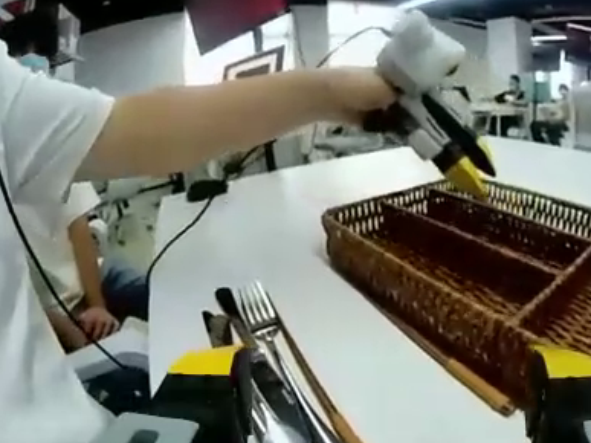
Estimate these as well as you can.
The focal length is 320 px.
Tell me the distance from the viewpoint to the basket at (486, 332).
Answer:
Roughly 6.5 inches.
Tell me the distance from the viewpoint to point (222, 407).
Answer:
Roughly 3.1 inches.
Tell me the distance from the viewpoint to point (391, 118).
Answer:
Roughly 12.7 inches.
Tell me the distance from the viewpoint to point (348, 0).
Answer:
Roughly 150.6 inches.
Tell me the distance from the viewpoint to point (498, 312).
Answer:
Roughly 8.7 inches.
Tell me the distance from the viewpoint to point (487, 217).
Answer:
Roughly 12.8 inches.
